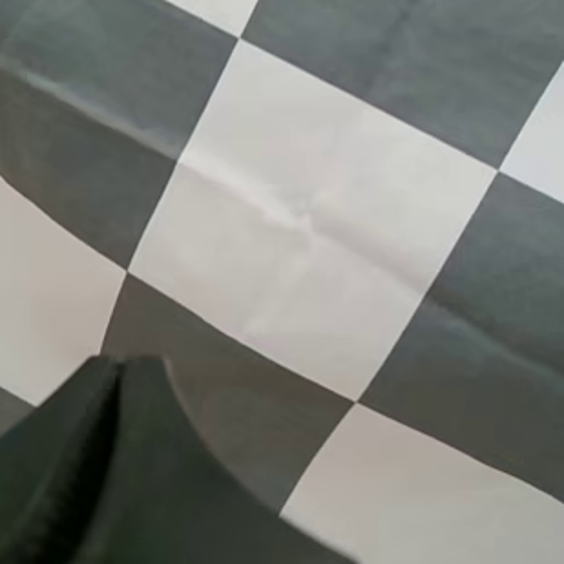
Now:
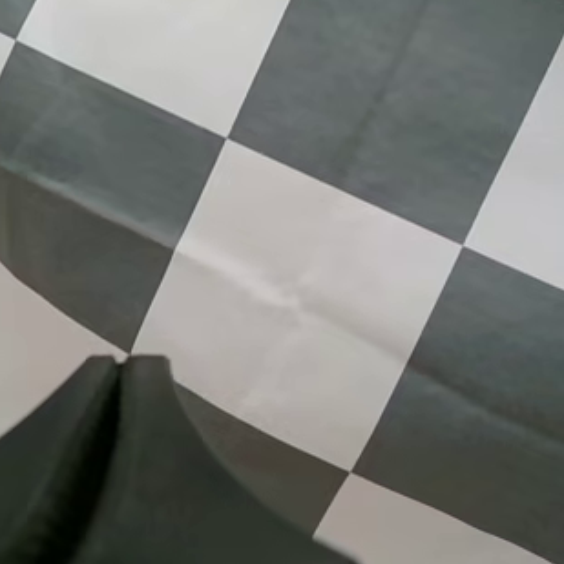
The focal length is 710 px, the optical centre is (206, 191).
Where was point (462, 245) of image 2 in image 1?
[497, 170]
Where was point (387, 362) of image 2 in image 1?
[404, 292]
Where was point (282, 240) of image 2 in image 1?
[296, 155]
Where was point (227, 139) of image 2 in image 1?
[239, 39]
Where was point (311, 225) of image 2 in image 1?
[329, 140]
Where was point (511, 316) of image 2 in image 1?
[546, 250]
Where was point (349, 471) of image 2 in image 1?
[354, 401]
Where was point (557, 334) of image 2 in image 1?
out of view
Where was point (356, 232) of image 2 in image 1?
[380, 150]
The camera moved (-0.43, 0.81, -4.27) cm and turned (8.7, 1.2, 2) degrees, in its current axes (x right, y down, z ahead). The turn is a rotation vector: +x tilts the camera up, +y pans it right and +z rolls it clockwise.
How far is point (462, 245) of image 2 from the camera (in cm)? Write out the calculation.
Same point in image 1: (497, 170)
Lens distortion: small
Without the rotation = (497, 170) rotated by (-8.7, -1.2, -2) degrees = (482, 268)
Shift in y = 268 − 245 = 23 px
Pixels from centre = 268 − 191 = 77 px
Depth = (focal length × move down − pixels from centre × move ahead) / shift = (710 × 0.81 − 77 × (-4.27)) / 23 = (575.1 − (-328.79)) / 23 = 903.89 / 23 = 39.3 cm
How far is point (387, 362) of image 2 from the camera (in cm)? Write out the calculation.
Same point in image 1: (404, 292)
Lens distortion: small
Without the rotation = (404, 292) rotated by (-8.7, -1.2, -2) degrees = (400, 397)
Shift in y = 397 − 362 = 35 px
Pixels from centre = 397 − 191 = 206 px
Depth = (focal length × move down − pixels from centre × move ahead) / shift = (710 × 0.81 − 206 × (-4.27)) / 35 = (575.1 − (-879.62)) / 35 = 1454.72 / 35 = 41.6 cm
